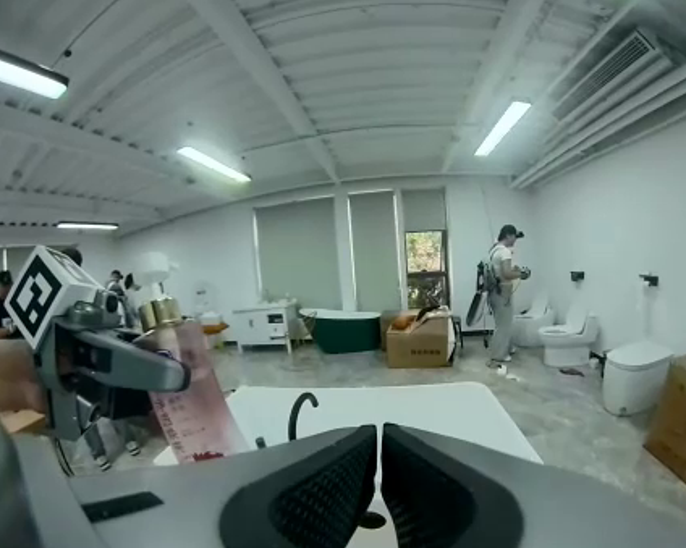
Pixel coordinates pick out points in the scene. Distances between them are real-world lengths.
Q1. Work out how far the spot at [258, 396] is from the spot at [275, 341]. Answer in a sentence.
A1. They're about 8.7 feet apart.

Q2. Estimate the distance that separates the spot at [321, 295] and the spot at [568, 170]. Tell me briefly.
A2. Around 14.9 feet, point to point.

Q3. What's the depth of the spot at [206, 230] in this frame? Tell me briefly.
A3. Around 15.4 feet.

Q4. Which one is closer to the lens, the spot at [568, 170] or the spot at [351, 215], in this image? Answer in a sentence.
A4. Pretty sure it's the spot at [568, 170].

